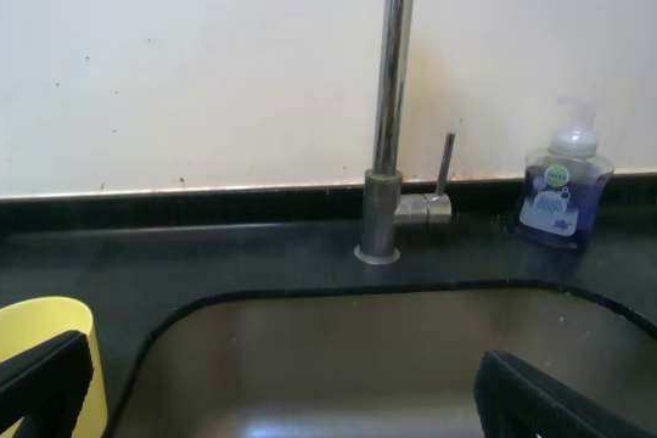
[request] To slide the tap at (389,122) toward the soap bottle at (563,183), which way should I push it, left or right, from the camera's view?
[reply] Right
[request] If the centre marker had to be moved to sit on the soap bottle at (563,183), should the marker go left or right?
[reply] Right
